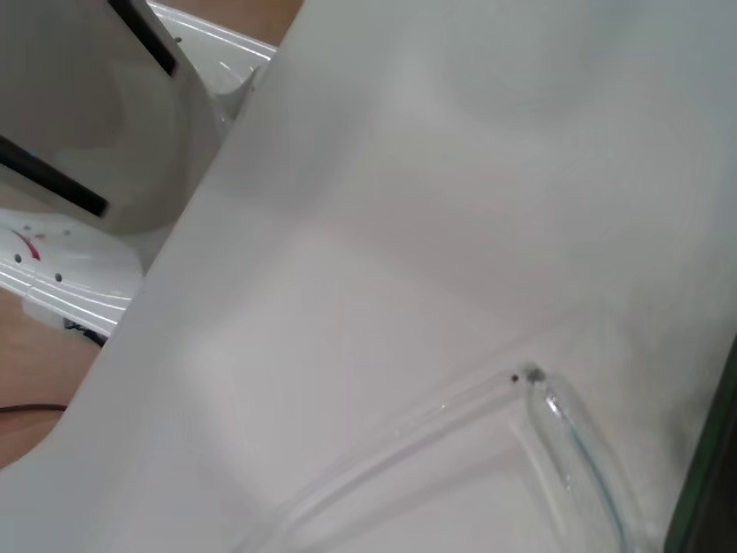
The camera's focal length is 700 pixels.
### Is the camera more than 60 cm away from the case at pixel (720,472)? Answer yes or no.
no

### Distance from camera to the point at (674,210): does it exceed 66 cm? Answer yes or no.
no

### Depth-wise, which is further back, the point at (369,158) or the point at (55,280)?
the point at (55,280)

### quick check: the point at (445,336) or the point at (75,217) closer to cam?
the point at (445,336)

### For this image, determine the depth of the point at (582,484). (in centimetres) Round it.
~25 cm

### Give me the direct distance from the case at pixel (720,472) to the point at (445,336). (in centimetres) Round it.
~11 cm

